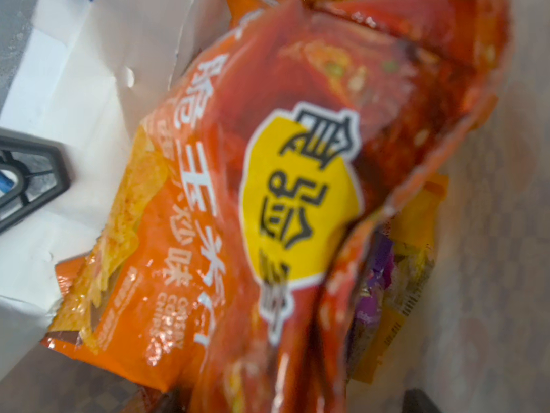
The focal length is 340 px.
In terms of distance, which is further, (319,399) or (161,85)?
(161,85)

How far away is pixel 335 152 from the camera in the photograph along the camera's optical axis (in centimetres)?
6.4

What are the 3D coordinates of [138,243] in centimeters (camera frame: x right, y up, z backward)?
(-4.2, -1.1, -10.5)

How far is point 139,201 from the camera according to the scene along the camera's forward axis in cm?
10.7

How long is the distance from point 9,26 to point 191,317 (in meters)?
0.479

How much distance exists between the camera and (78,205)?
13.6 cm

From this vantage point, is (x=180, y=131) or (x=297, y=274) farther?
(x=180, y=131)

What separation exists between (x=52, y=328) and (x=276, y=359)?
9.6 cm

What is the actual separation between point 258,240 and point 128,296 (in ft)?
0.188

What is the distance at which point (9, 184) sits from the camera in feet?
0.421

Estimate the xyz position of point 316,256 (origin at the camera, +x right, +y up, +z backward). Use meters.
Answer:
(0.008, -0.009, -0.063)

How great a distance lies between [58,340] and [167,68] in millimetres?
102

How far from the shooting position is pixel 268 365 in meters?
0.063

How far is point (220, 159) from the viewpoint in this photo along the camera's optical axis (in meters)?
0.077

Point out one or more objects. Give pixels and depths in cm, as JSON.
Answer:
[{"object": "large orange chip pack", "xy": [245, 229], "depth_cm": 7.0}]

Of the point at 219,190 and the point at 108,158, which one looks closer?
the point at 219,190

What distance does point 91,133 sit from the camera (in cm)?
12.8

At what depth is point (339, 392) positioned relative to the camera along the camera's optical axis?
0.061m
